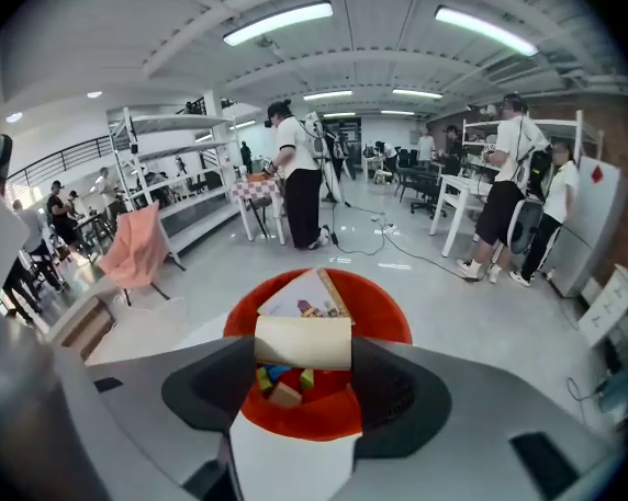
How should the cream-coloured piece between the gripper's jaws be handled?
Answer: Hold it with a steady, moderate grip so that it neither slips nor gets crushed.
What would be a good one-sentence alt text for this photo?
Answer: A gripper holds a cream-coloured object over an orange-red container of colourful pieces while people work in a bright, open workshop.
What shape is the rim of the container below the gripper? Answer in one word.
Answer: Round
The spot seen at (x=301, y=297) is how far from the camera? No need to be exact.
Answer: 8 inches
